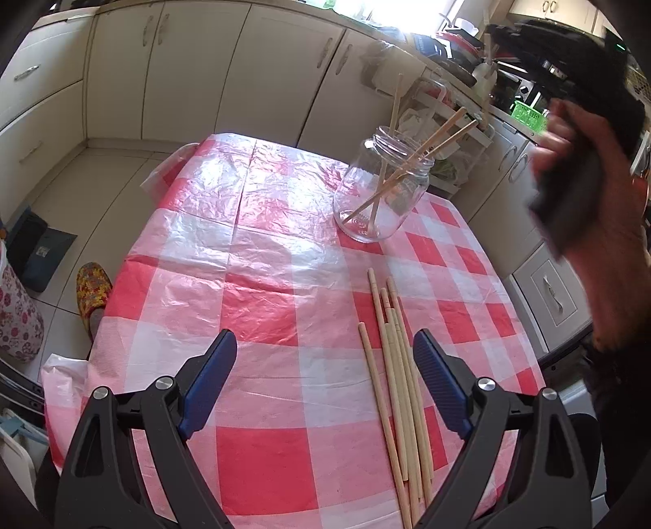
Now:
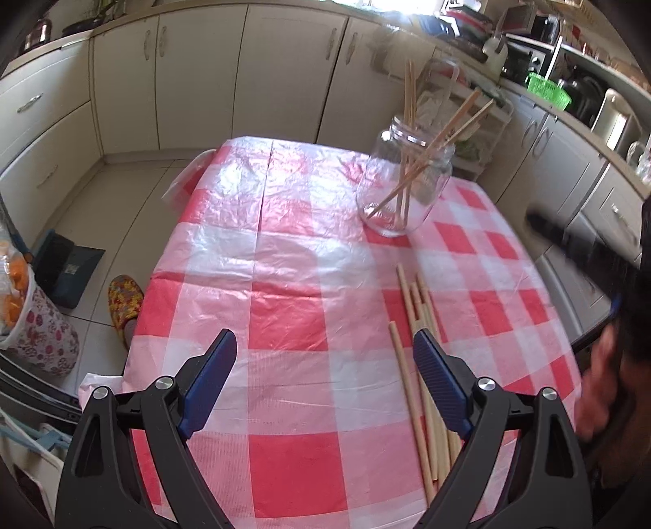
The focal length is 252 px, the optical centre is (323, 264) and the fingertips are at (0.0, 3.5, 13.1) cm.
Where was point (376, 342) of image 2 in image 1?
[345, 341]
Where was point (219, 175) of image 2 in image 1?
[201, 167]
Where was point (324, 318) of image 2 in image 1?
[295, 314]
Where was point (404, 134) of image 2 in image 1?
[387, 143]
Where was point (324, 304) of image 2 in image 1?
[295, 301]
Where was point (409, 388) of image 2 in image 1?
[377, 388]
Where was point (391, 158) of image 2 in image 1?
[370, 168]
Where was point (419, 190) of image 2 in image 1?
[395, 200]
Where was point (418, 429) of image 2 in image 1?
[387, 429]
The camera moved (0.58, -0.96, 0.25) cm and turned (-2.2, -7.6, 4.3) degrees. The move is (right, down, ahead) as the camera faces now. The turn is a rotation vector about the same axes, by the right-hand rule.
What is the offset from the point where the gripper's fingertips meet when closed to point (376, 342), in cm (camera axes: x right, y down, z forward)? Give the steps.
Match in image 1: (345, 341)
Lens distortion: too large to triangulate
Depth ~ 18.3 cm
Right of the camera ~ 4.1 cm
Down from the camera ~ 5.9 cm
Offset = (right, down, depth) - fingertips = (4.1, 5.9, 18.3) - (0.0, 3.5, 13.1) = (4.1, 2.4, 5.2) cm
Would the fingertips close on that exact spot? no
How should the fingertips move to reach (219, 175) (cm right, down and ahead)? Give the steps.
Match in image 1: (201, 167)
Lens distortion: too large to triangulate
Depth ~ 26.8 cm
Right of the camera ~ -12.3 cm
Down from the camera ~ -10.7 cm
Offset = (right, down, depth) - fingertips = (-12.3, -10.7, 26.8) - (0.0, 3.5, 13.1) = (-12.3, -14.2, 13.7) cm
Would the fingertips close on that exact spot? no
